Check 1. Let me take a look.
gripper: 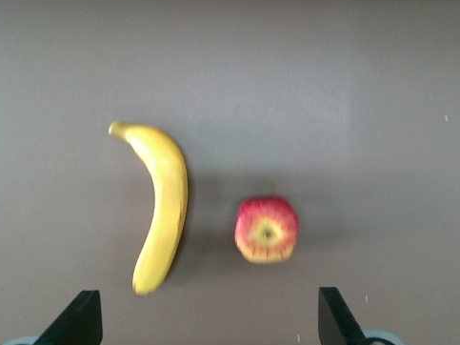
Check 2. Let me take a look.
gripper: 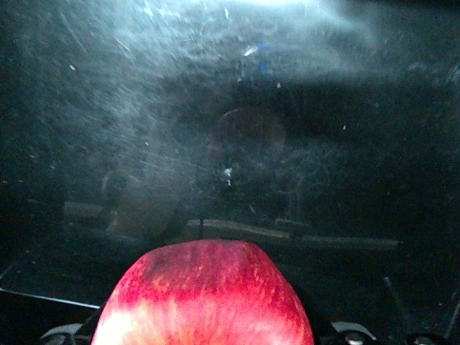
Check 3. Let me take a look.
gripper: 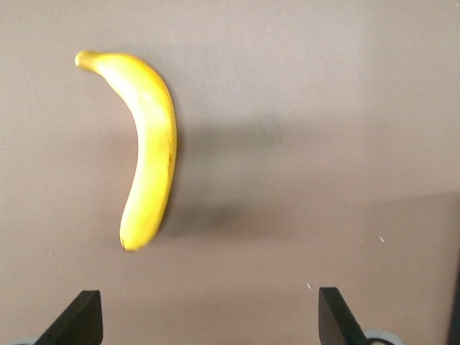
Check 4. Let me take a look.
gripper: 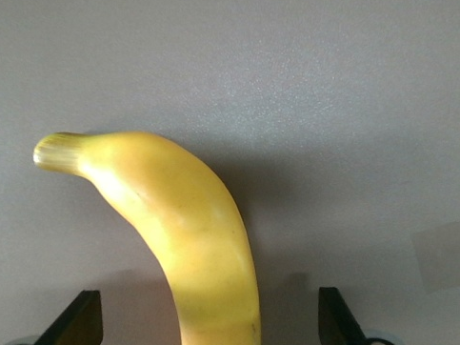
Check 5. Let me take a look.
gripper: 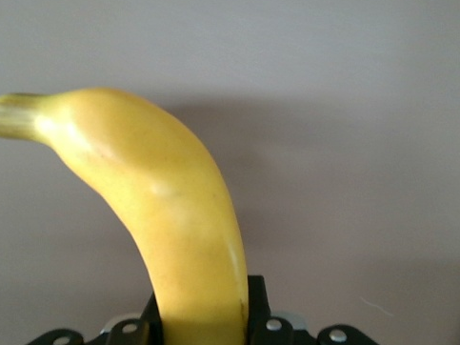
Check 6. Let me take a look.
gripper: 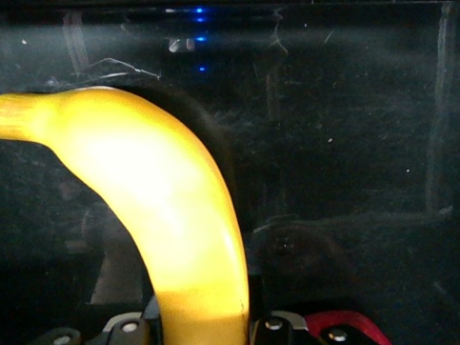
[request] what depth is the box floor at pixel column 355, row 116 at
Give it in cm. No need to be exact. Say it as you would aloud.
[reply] sixteen centimetres
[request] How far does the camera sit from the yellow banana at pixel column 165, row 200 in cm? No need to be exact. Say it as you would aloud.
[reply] twelve centimetres
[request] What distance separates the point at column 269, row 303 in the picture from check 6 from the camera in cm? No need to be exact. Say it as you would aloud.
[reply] nineteen centimetres
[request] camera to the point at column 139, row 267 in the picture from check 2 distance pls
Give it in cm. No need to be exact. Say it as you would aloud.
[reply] eleven centimetres
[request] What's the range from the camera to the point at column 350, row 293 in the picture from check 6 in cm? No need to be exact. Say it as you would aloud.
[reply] nineteen centimetres
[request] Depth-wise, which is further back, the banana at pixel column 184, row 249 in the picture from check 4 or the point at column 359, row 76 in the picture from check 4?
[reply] the point at column 359, row 76 in the picture from check 4
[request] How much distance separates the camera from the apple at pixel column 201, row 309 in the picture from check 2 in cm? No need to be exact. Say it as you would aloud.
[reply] nine centimetres
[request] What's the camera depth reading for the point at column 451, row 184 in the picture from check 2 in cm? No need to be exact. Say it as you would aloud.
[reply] nineteen centimetres
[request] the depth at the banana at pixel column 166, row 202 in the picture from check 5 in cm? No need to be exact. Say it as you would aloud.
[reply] twelve centimetres
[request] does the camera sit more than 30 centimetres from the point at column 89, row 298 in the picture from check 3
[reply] no
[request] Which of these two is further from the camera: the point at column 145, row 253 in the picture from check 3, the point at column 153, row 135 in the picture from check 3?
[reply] the point at column 145, row 253 in the picture from check 3
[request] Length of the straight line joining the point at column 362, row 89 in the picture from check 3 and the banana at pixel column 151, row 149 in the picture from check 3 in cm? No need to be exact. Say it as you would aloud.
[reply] twenty centimetres
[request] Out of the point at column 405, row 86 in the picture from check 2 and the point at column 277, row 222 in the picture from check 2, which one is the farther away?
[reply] the point at column 277, row 222 in the picture from check 2
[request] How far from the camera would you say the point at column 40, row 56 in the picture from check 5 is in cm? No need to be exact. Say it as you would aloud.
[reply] twenty-five centimetres
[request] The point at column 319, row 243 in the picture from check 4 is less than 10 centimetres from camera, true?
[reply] no
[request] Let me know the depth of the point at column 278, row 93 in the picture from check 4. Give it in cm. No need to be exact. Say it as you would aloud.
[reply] seventeen centimetres
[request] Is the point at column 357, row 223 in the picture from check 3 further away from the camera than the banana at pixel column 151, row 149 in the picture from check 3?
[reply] yes
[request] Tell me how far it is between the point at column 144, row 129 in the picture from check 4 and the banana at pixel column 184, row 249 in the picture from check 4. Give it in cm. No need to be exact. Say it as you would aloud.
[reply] six centimetres
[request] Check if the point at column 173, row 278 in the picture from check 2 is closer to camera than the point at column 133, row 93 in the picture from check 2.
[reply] yes
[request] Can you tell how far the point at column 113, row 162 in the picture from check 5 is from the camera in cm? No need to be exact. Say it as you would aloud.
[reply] twelve centimetres
